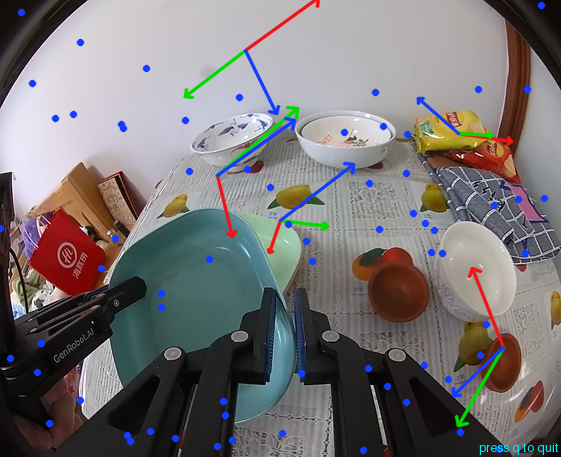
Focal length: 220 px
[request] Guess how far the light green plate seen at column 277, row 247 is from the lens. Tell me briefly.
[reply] Close to 0.28 m.
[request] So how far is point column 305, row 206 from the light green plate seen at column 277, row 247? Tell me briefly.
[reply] It's about 0.09 m.
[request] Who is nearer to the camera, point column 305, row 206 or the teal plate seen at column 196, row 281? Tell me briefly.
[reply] The teal plate seen at column 196, row 281.
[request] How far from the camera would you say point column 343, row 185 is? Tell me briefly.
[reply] About 0.34 m from the camera.
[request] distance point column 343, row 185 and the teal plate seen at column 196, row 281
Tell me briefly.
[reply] Estimated: 0.28 m.
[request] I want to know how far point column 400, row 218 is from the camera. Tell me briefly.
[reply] It's roughly 0.29 m from the lens.
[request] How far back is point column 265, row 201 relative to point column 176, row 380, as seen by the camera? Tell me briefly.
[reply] I'd say 0.30 m.
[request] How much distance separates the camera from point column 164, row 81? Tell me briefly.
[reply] About 0.39 m.
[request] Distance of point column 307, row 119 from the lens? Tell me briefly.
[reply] It's roughly 0.41 m from the lens.
